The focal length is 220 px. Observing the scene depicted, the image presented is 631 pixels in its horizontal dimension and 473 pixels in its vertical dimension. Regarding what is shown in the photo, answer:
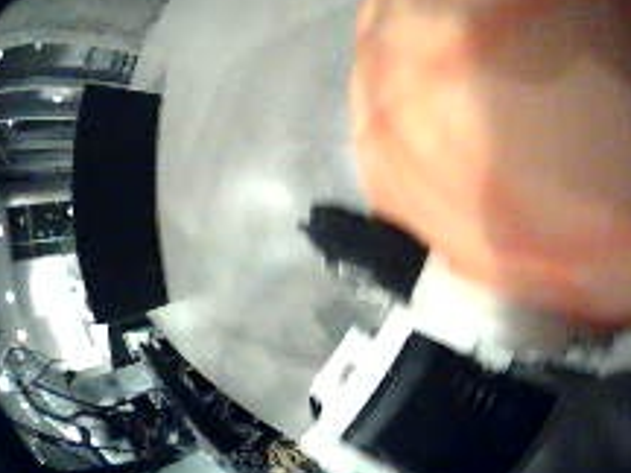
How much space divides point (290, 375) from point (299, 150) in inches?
6.44

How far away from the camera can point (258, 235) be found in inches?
5.94

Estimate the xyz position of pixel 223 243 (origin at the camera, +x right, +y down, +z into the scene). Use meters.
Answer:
(-0.078, 0.007, 0.184)

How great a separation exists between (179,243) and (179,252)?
0.01 metres

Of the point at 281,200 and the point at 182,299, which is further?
the point at 182,299

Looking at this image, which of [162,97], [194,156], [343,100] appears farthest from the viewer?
[162,97]

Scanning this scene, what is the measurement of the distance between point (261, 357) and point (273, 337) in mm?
39

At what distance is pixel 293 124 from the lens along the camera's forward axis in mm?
117

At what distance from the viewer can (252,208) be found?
0.15m

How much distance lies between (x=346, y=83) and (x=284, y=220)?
0.08 m

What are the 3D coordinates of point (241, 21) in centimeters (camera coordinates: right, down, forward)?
(-7.9, -19.1, 14.1)

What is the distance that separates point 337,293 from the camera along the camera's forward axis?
0.12 m

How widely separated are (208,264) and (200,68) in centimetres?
21.1

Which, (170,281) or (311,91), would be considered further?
(170,281)

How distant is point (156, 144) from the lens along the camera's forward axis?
300mm

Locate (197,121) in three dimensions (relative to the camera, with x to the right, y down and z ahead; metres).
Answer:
(-0.125, -0.112, 0.194)

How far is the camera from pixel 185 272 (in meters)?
0.26

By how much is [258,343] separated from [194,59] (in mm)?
318

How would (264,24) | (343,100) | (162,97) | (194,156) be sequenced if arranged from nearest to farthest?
(343,100) < (264,24) < (194,156) < (162,97)

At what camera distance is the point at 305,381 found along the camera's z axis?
0.15m

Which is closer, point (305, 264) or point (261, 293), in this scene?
point (305, 264)

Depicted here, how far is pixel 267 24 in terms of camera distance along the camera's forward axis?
4.76 inches

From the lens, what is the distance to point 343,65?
0.09m
